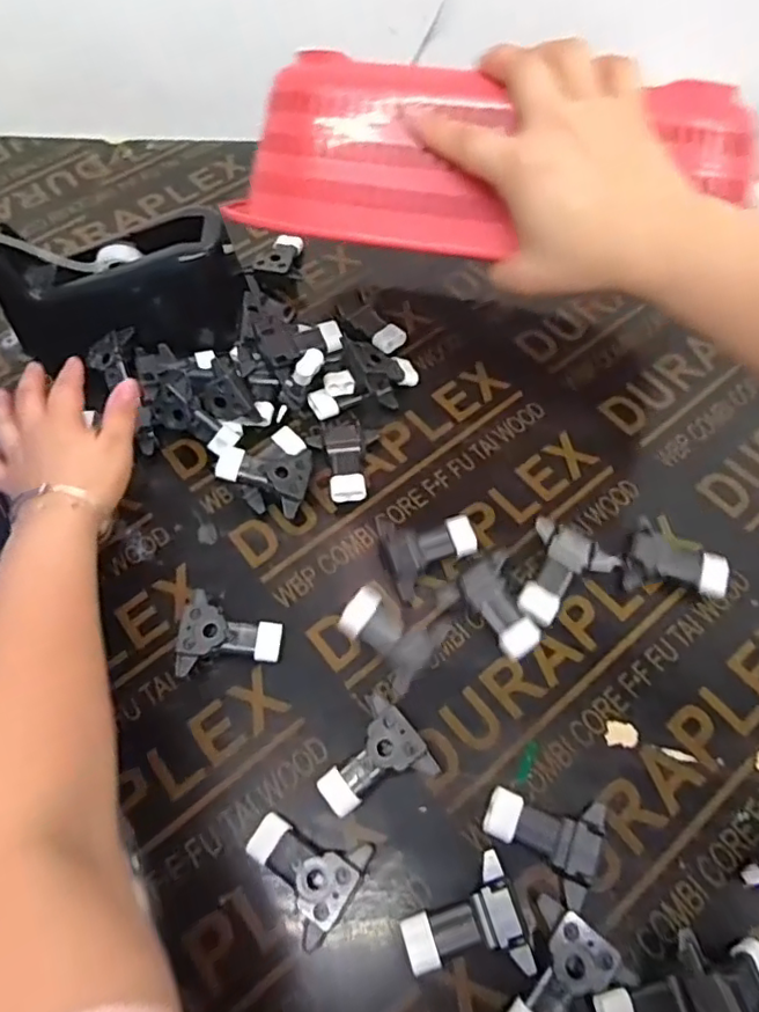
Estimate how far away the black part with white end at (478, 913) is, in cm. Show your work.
Edges: (399, 926), (524, 927)
Physical size ≈ 6.8 cm
Size in the image = √((524 - 399)² + (927 - 926)²) = 125 px
Focal length ≈ 650 px
Depth = focal length · physical size / size in the image = 650 · 6.8 / 125 = 35.4 cm
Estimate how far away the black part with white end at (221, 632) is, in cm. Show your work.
Edges: (177, 634), (283, 634)
Physical size ≈ 7.1 cm
Size in the image = 283 - 177 = 106 px
Depth = focal length · physical size / size in the image = 650 · 7.1 / 106 = 43.5 cm
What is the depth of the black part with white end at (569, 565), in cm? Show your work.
Edges: (585, 534), (528, 617)
Physical size ≈ 6.9 cm
Size in the image = √((585 - 528)² + (617 - 534)²) = 101 px
Depth = focal length · physical size / size in the image = 650 · 6.9 / 101 = 44.4 cm
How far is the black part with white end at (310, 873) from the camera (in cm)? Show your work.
Edges: (364, 844), (310, 951)
Physical size ≈ 6.8 cm
Size in the image = √((364 - 310)² + (951 - 844)²) = 120 px
Depth = focal length · physical size / size in the image = 650 · 6.8 / 120 = 36.8 cm
